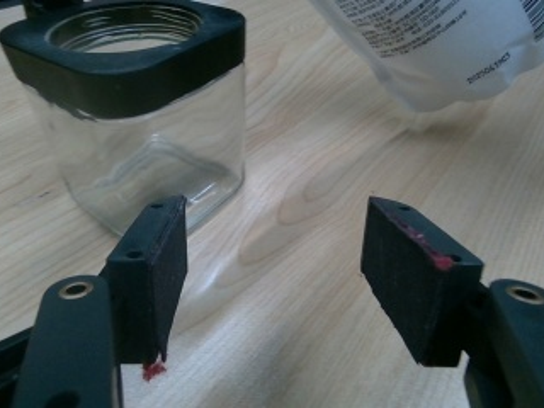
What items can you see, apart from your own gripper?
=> I can see a clear container with a black top and a whitish package with printed text, on a wood-grain surface.
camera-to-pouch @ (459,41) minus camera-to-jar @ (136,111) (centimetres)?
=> around 8.0 cm
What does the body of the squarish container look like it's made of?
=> It looks like clear glass or clear plastic.
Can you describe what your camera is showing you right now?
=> I'm looking down at a pale wood-grain surface, with the two dark jaws of my gripper open and nothing between them. A clear, squarish container with a black top stands at the upper left, and part of a whitish package with printed text shows at the upper right. There are some red marks on my gripper's jaws.
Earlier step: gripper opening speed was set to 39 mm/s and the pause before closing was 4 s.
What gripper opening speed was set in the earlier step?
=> The gripper opening speed was set to 39 mm/s.
